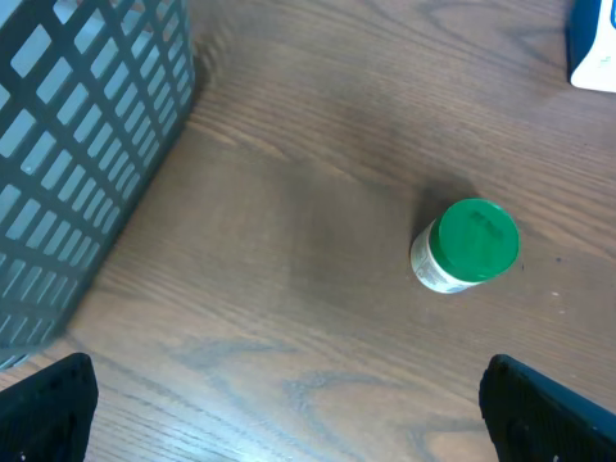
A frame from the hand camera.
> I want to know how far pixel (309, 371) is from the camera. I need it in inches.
15.0 in
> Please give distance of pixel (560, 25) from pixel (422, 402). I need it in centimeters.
47.2 cm
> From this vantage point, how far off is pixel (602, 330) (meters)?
0.410 m
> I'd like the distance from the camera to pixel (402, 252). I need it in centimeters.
42.0 cm
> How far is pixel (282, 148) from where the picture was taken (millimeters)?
445 mm
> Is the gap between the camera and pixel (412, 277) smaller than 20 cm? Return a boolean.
false
